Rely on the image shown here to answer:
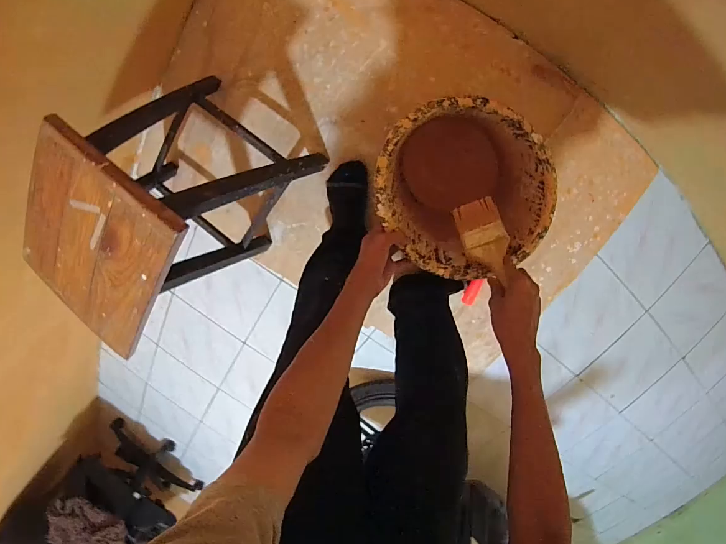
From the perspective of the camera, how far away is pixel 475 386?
1.048 m

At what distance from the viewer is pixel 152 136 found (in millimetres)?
948

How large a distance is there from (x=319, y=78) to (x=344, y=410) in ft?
2.354

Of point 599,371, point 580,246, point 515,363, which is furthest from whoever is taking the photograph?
point 599,371

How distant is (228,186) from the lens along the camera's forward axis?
2.037 feet

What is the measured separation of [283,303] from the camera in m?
1.103

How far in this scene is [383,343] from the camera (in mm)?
1076

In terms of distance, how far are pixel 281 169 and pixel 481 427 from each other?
0.891 metres

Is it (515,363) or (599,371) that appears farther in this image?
(599,371)

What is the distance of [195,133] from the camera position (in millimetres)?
917

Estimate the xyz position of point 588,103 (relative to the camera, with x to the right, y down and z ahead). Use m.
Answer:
(0.524, -0.392, 0.711)

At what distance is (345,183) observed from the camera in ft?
2.969

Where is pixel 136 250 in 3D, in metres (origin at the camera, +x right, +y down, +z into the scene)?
(-0.292, -0.032, 0.436)

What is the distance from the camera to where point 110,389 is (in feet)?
5.155

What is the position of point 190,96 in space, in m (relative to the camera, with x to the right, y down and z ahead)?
(-0.369, -0.394, 0.722)

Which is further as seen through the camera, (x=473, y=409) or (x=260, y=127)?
(x=473, y=409)

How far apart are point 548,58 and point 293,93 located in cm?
59.9

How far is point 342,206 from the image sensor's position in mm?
917

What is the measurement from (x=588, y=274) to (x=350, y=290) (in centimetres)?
70.9

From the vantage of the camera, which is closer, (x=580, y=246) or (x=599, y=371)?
(x=580, y=246)

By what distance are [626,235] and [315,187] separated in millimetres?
806

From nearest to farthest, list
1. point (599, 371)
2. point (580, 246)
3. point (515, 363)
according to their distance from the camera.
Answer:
1. point (515, 363)
2. point (580, 246)
3. point (599, 371)

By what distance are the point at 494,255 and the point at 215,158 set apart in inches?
29.70
